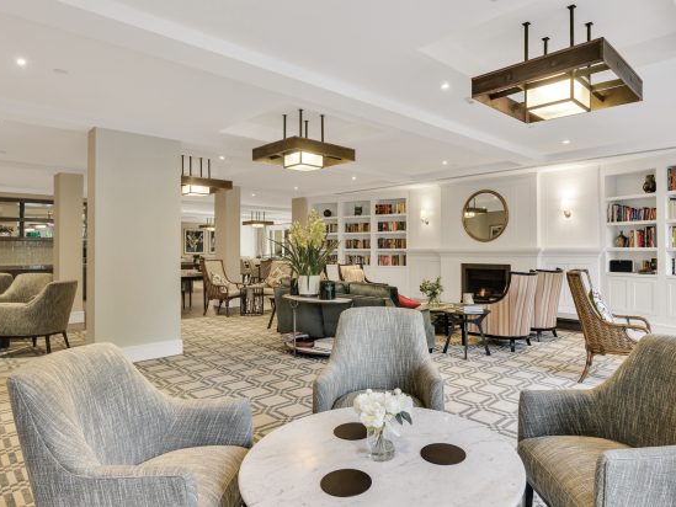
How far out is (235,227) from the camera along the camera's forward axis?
33.4ft

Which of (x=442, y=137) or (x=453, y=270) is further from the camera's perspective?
(x=453, y=270)

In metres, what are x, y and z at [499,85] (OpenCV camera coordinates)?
(1.13, -1.18, 3.03)

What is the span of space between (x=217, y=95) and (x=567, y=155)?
516 centimetres

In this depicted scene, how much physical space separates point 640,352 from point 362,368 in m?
1.40

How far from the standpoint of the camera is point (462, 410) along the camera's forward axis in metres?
3.48

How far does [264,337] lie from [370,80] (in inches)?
163

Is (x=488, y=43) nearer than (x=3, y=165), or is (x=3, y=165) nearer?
(x=488, y=43)

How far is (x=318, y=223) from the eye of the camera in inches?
199

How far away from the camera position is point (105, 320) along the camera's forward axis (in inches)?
207

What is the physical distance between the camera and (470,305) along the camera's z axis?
542 centimetres

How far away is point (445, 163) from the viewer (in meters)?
7.67

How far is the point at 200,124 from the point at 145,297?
2.14 m

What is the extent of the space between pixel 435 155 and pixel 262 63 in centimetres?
417

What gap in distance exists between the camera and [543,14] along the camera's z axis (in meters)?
2.87

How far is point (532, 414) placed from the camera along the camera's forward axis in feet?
6.45

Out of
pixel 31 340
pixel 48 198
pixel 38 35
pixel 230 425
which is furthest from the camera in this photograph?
pixel 48 198

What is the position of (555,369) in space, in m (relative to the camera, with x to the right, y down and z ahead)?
(2.34, 1.25, 4.60)

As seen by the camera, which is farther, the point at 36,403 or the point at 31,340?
the point at 31,340

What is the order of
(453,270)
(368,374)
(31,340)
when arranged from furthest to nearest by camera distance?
(453,270), (31,340), (368,374)

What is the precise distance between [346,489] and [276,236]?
20.6m

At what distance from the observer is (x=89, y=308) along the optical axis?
209 inches

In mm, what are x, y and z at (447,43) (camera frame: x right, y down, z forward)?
(844, -1607, 3352)
